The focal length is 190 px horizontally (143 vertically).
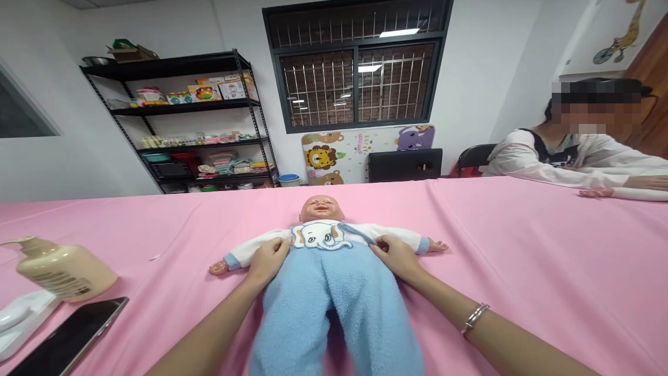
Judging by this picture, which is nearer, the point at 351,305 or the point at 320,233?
the point at 351,305

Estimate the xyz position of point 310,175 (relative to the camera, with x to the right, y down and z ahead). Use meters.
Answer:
(-0.305, -0.220, 2.385)

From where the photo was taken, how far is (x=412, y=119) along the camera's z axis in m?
2.466

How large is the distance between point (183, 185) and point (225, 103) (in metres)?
1.525

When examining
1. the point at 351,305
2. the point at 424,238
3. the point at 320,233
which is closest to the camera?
the point at 351,305

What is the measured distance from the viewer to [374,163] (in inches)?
89.67

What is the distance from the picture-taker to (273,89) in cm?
194.9

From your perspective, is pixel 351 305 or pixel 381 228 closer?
pixel 351 305

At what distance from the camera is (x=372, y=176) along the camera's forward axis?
96.27 inches

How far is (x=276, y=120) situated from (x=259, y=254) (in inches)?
86.55

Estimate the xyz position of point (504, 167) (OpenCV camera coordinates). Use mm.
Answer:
(823, -128, 1002)

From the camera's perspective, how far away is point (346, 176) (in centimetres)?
245.3

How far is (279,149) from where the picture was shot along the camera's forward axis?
2.228 m

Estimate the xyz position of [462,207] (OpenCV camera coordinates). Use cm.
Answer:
(38.6, 8.0, 60.8)

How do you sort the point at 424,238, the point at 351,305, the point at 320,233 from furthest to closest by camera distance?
the point at 424,238, the point at 320,233, the point at 351,305

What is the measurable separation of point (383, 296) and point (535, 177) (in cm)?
102.0

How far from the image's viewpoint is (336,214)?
436mm

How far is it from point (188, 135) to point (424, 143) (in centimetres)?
290.6

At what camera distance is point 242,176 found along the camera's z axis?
7.598 ft

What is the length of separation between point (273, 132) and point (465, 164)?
6.130 ft

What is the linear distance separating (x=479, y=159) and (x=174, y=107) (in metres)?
2.899

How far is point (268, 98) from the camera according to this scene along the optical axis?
6.603ft

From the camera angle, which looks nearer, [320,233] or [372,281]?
[372,281]
